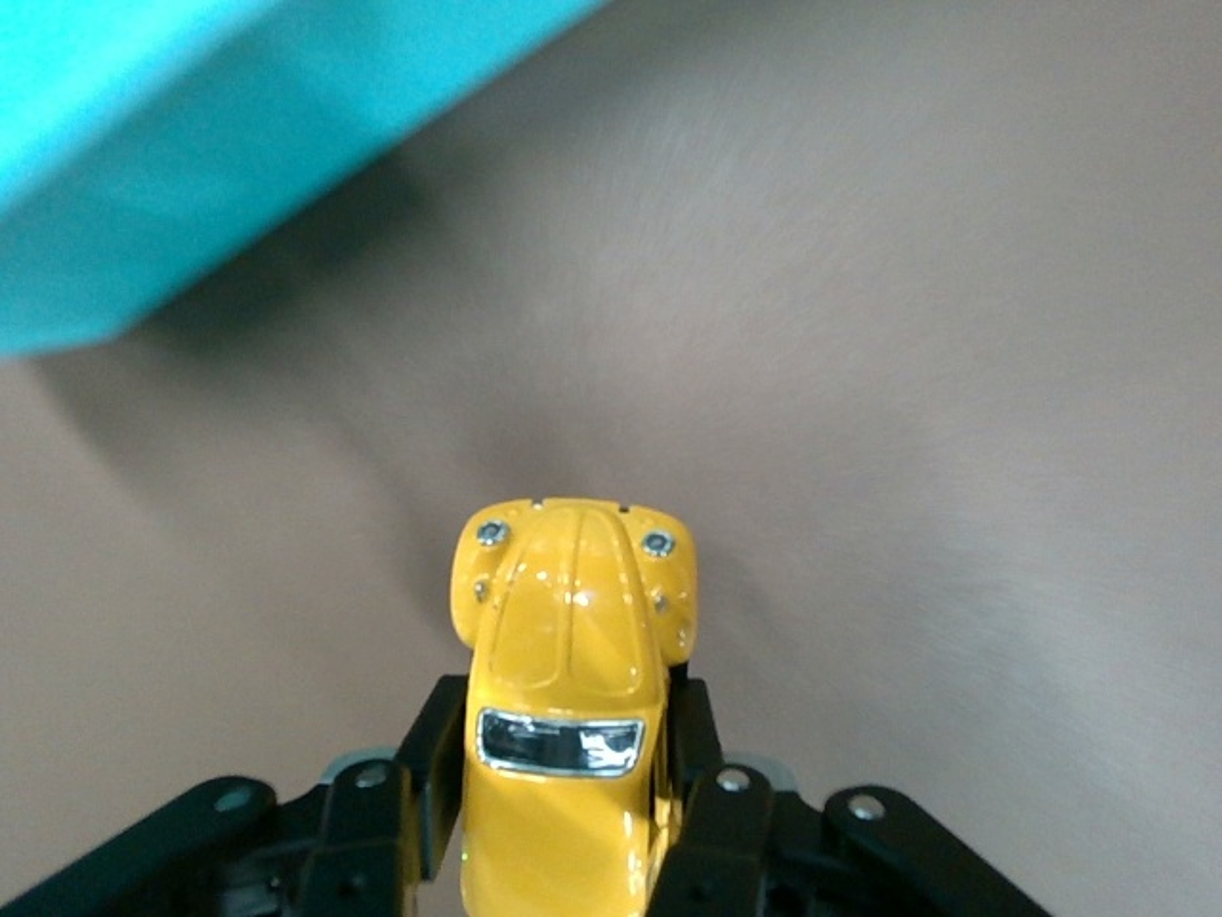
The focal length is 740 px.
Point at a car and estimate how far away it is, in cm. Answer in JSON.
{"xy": [569, 591], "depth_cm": 13.1}
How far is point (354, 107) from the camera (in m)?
0.179
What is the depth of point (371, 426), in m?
0.228
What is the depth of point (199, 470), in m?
0.238
